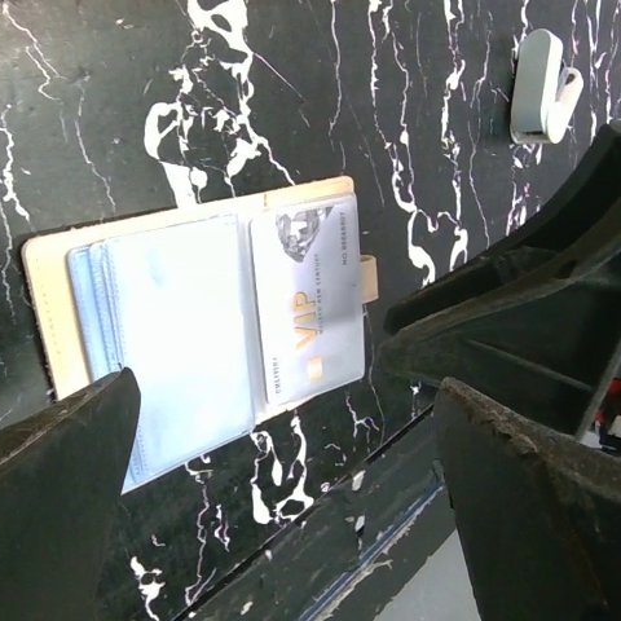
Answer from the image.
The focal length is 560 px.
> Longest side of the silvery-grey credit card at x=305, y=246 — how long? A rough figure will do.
0.09 m
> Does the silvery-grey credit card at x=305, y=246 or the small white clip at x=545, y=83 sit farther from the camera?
the small white clip
